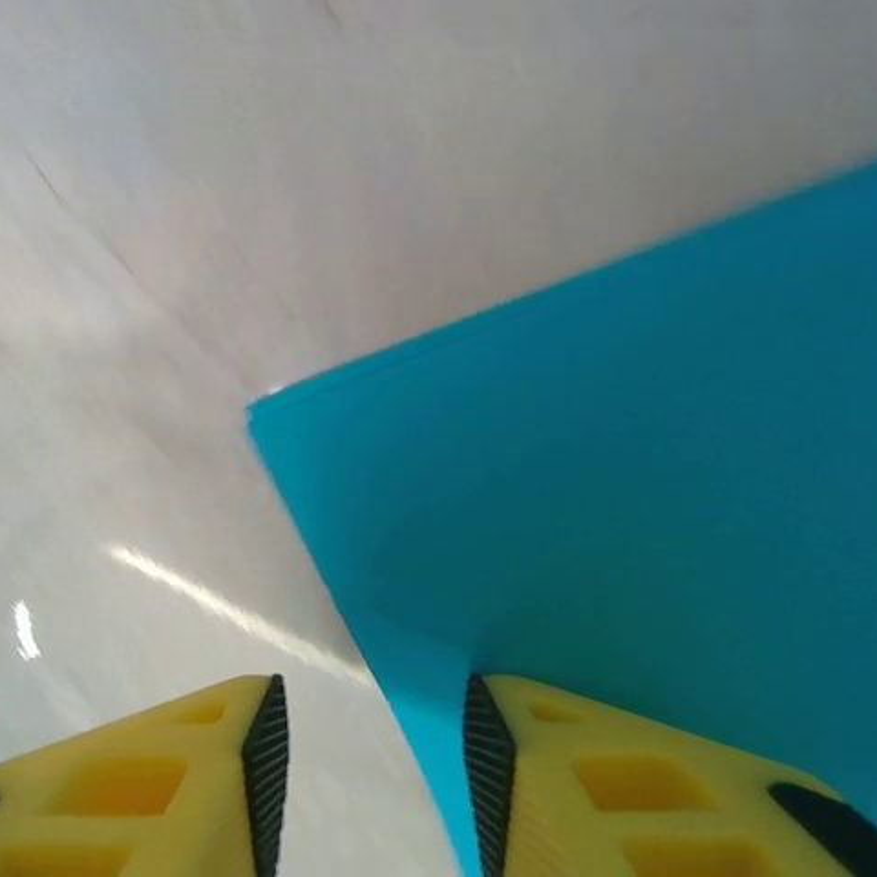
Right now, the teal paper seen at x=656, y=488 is 5 cm from the gripper tips.
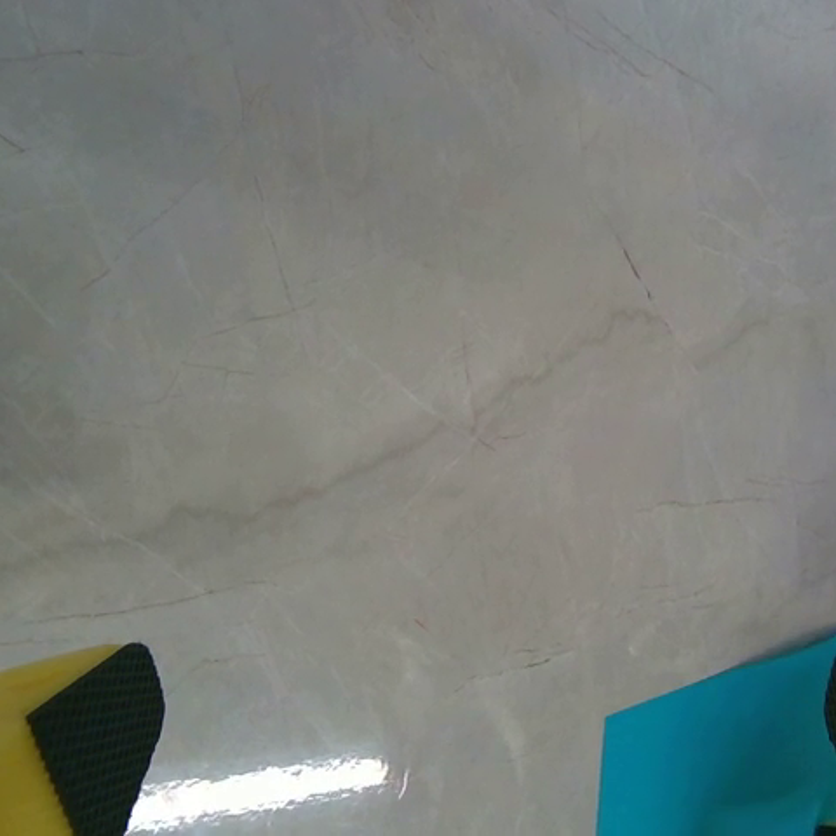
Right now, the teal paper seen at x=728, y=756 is 21 cm from the gripper tips.
